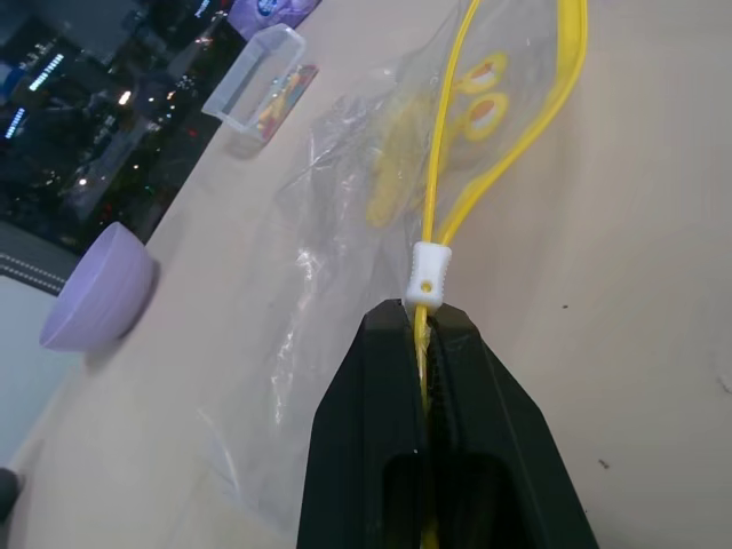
Which one is less deep in the scene, point x=578, y=256 or point x=590, y=458? Answer in a sentence.
Point x=590, y=458 is nearer the lens.
10 inches: is point x=580, y=143 farther than that from the camera? Write 1 for yes and 0 for no.
0
Point x=316, y=458 is it farther from camera than point x=97, y=311? Write 1 for yes and 0 for no.
0
How long would a straight line from point x=97, y=353 to point x=590, y=458 be? Tell me briefly.
Best guess: 18.8 inches.
What's the range from the camera to point x=97, y=353? Answer in a sentence.
That's 17.7 inches.
Would you say point x=112, y=381 sits under 8 inches away from the camera? Write 1 for yes and 0 for no.
0
